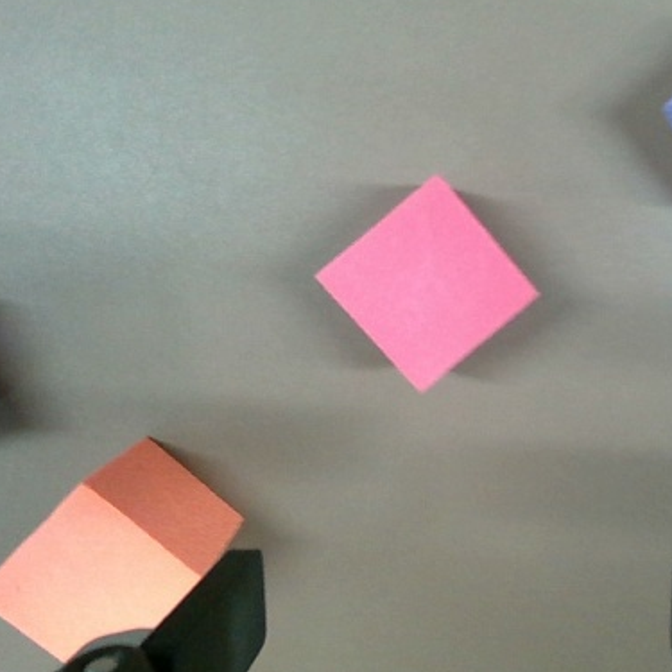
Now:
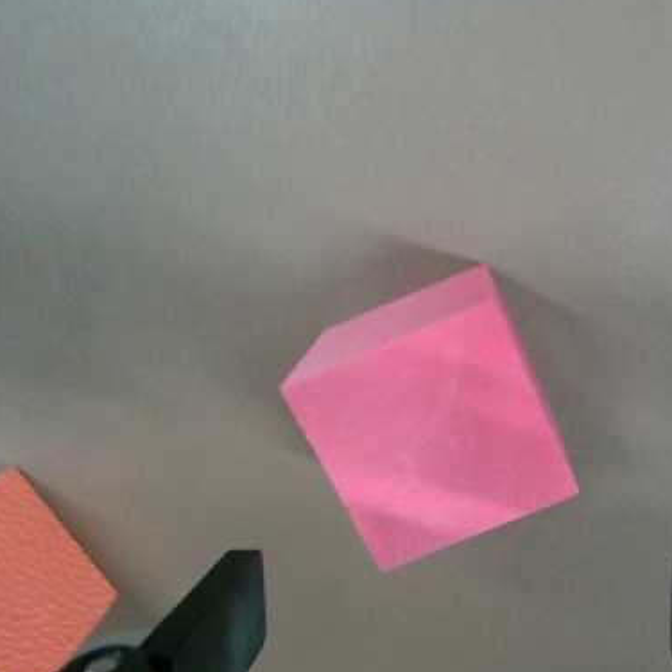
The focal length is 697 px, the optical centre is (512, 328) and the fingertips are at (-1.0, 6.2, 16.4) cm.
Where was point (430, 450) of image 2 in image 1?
[427, 292]
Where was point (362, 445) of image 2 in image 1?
[380, 300]
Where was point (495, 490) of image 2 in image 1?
[480, 310]
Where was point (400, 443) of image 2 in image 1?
[405, 291]
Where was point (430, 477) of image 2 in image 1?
[433, 312]
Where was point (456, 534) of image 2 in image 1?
[462, 349]
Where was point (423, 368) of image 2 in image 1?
[406, 236]
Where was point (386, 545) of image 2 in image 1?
[416, 369]
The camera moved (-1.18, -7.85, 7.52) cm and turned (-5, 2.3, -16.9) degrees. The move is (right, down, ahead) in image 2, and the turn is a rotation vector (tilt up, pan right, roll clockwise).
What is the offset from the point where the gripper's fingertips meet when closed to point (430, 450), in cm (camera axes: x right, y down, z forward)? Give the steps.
Match in image 1: (427, 292)
Lens distortion: small
Without the rotation = (427, 292) rotated by (5, -2.3, 16.9) degrees = (421, 203)
Disparity in y = 203 − 450 = -247 px
Pixels from centre = 203 − 328 = -125 px
Depth = (focal length × move down − pixels from centre × move ahead) / disparity = (697 × (-7.85) − (-125) × 7.52) / (-247) = (-5471.45 − (-940)) / (-247) = -4531.45 / (-247) = 18.3 cm
Right of the camera = (x − centre x) × depth / focal length = (430 − 512) × 18.3 / 697 = -2.2 cm
Down from the camera = (y − centre y) × depth / focal length = (450 − 328) × 18.3 / 697 = 3.2 cm
From the fingertips = (right, down, depth) − fingertips = (-2.2, 3.2, 18.3) − (-1.0, 6.2, 16.4) = (-1.2, -3.0, 1.9) cm
Between the fingers? no
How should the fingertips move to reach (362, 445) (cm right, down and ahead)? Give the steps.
Match in image 1: (380, 300)
Lens distortion: small
Without the rotation = (380, 300) rotated by (5, -2.3, 16.9) degrees = (373, 197)
Disparity in y = 197 − 445 = -248 px
Pixels from centre = 197 − 328 = -131 px
Depth = (focal length × move down − pixels from centre × move ahead) / disparity = (697 × (-7.85) − (-131) × 7.52) / (-248) = (-5471.45 − (-985.12)) / (-248) = -4486.33 / (-248) = 18.1 cm
Right of the camera = (x − centre x) × depth / focal length = (362 − 512) × 18.1 / 697 = -3.9 cm
Down from the camera = (y − centre y) × depth / focal length = (445 − 328) × 18.1 / 697 = 3.0 cm
From the fingertips = (right, down, depth) − fingertips = (-3.9, 3.0, 18.1) − (-1.0, 6.2, 16.4) = (-2.9, -3.2, 1.7) cm
Between the fingers? no
